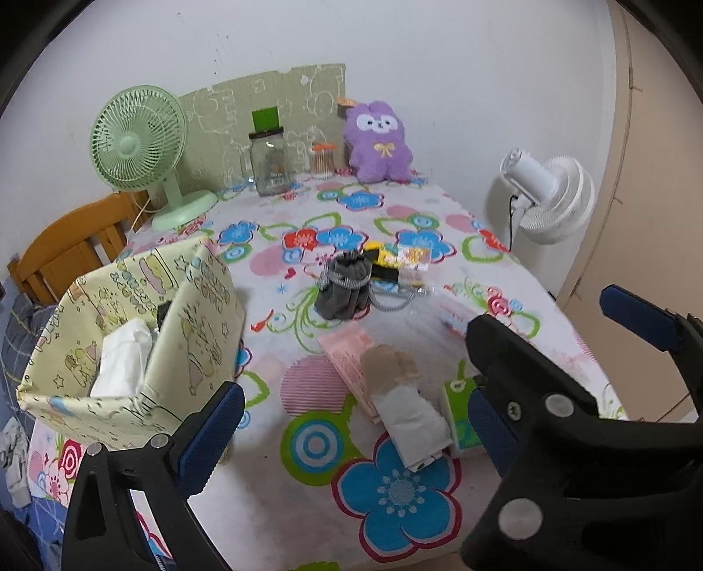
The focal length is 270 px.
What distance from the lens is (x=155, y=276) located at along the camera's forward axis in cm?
19.8

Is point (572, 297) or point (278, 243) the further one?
point (572, 297)

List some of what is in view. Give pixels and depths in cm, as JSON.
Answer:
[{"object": "small jar", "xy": [323, 160], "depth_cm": 53.2}, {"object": "grey drawstring pouch", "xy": [345, 288], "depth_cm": 22.8}, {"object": "pink packet", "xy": [347, 356], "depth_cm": 21.4}, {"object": "beige-and-white rolled sock", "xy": [409, 404], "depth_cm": 16.8}, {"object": "purple plush rabbit", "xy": [378, 141], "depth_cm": 48.1}, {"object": "yellow fabric storage box", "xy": [198, 308], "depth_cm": 15.8}]

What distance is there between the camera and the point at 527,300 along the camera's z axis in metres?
0.262

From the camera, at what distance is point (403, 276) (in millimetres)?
272

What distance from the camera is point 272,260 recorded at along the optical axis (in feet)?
1.092

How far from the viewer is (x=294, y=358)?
8.88 inches

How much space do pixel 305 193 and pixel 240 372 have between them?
39.9cm

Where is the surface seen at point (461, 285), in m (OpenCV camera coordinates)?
(0.118, -0.024, 0.283)

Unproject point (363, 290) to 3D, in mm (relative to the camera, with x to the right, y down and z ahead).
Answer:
(8, -15, 245)

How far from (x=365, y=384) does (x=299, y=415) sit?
0.055 m

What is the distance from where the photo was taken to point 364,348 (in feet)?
0.717

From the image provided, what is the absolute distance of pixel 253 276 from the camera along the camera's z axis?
1.022 ft

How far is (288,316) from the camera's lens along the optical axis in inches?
10.30

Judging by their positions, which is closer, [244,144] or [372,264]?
[372,264]

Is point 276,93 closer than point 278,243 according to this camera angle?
No

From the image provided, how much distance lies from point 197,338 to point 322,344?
0.107m

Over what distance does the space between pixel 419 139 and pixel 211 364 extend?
2.297 feet
